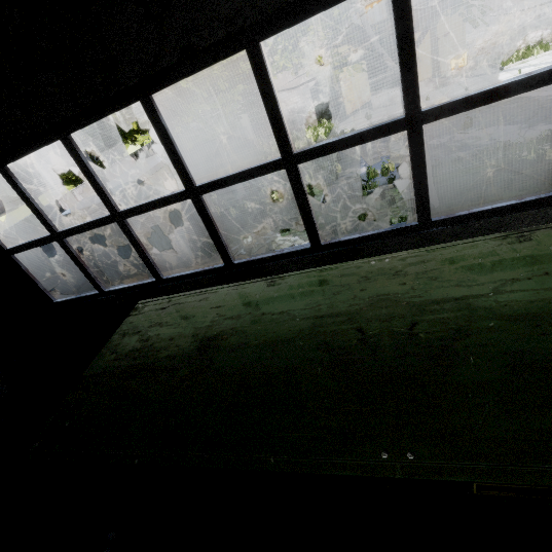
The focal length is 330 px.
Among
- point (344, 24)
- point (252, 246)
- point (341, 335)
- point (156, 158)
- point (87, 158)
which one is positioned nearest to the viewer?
point (341, 335)

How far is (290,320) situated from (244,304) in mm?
639

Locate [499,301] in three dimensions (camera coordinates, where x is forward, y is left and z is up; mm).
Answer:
(2259, -1515, -181)

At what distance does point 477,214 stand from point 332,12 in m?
6.39

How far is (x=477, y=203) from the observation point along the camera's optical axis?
852cm

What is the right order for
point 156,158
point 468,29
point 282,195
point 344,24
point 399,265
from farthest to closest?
point 468,29 → point 282,195 → point 156,158 → point 344,24 → point 399,265

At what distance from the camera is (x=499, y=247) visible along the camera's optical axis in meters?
2.70

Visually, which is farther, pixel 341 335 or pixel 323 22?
pixel 323 22

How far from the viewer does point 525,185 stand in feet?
28.4

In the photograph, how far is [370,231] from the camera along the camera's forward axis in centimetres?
418

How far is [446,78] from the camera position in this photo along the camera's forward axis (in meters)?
21.1

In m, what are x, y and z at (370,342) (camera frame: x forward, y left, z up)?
(2.34, -0.68, -0.48)

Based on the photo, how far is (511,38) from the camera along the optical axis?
2017 centimetres

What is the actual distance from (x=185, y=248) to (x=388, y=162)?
28.9 feet

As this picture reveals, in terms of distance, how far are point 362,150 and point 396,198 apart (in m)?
6.39

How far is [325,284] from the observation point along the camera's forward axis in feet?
10.2

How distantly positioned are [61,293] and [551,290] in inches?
515

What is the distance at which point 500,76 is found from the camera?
18.1m

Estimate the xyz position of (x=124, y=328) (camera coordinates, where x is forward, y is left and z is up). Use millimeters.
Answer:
(3765, 1758, -618)

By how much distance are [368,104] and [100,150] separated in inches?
684

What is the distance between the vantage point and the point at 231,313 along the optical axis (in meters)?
3.26

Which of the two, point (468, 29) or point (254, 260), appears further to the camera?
point (468, 29)

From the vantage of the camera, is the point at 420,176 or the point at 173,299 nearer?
the point at 420,176
